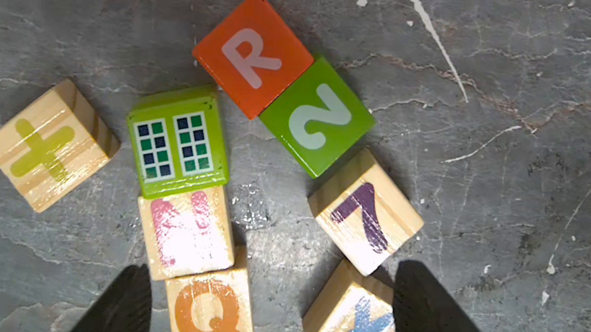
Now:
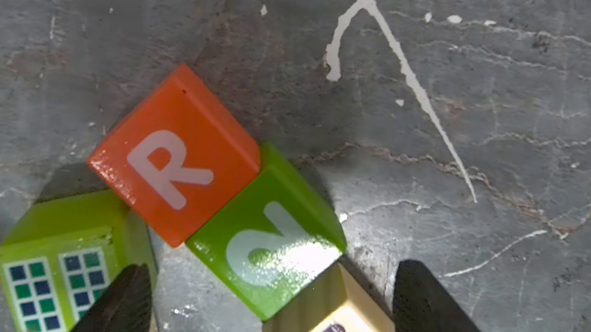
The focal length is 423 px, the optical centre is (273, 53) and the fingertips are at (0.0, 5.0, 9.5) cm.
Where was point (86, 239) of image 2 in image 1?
[193, 105]
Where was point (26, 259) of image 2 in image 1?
[149, 120]
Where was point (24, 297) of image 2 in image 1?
[147, 149]
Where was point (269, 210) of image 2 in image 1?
[320, 90]
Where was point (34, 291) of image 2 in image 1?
[154, 145]
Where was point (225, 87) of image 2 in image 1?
[284, 10]
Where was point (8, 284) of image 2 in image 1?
[135, 140]
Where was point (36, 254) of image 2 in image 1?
[157, 116]
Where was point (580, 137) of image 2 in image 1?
[542, 52]
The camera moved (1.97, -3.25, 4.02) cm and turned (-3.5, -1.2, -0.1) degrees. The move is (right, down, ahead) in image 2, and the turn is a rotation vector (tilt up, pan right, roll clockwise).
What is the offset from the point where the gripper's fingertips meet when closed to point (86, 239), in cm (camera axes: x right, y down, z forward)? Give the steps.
Match in image 1: (193, 105)
Lens distortion: small
Corrected for the turn = (193, 105) rotated by (3.5, 1.2, 0.1) degrees = (202, 79)
Shift in y = 79 - 239 = -160 px
Pixels from centre = 79 - 53 = 26 px
Depth = (focal length * move down - pixels from centre * move ahead) / shift = (423 * (-3.25) - 26 * 4.02) / (-160) = (-1374.75 - 104.52) / (-160) = -1479.27 / (-160) = 9.2 cm
Right of the camera ≈ -4.1 cm
Down from the camera ≈ 3.8 cm
From the fingertips = (right, down, depth) - fingertips = (-4.1, 3.8, 9.2) - (0.0, 5.0, 9.5) = (-4.1, -1.2, -0.3) cm
Between the fingers? maybe
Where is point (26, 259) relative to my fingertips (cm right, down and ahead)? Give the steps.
Match in image 1: (149, 120)
Lens distortion: small
Corrected for the turn = (149, 120) rotated by (3.5, 1.2, 0.1) degrees = (159, 93)
Shift in y = 93 - 259 = -166 px
Pixels from centre = 93 - 53 = 40 px
Depth = (focal length * move down - pixels from centre * move ahead) / shift = (423 * (-3.25) - 40 * 4.02) / (-166) = (-1374.75 - 160.8) / (-166) = -1535.55 / (-166) = 9.3 cm
Right of the camera ≈ -5.4 cm
Down from the camera ≈ 4.2 cm
From the fingertips = (right, down, depth) - fingertips = (-5.4, 4.2, 9.3) - (0.0, 5.0, 9.5) = (-5.4, -0.8, -0.2) cm
Between the fingers? no
